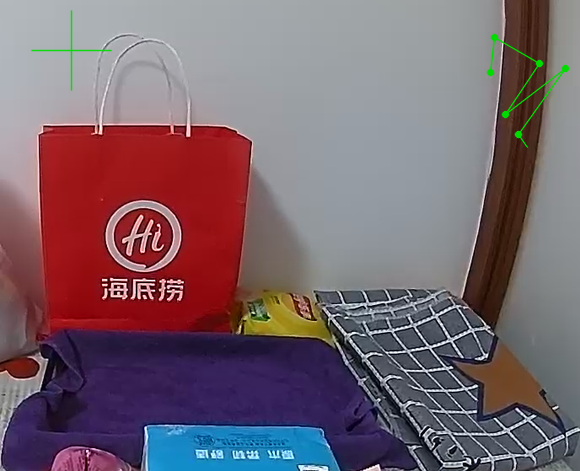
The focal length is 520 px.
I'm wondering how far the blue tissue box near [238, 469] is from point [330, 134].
50.0 cm
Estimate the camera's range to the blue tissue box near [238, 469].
35.1 cm
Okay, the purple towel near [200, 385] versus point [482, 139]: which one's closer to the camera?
The purple towel near [200, 385]
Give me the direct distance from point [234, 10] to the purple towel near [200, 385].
47.1 cm
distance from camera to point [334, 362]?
59.7 cm
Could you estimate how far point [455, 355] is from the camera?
68.0 cm
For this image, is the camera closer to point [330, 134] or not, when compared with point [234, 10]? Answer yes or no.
No
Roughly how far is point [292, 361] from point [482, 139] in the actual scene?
50.1 cm
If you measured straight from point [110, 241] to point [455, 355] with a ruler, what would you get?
47.0 cm
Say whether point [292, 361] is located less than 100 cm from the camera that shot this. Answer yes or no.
Yes
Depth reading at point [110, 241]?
55.1 cm
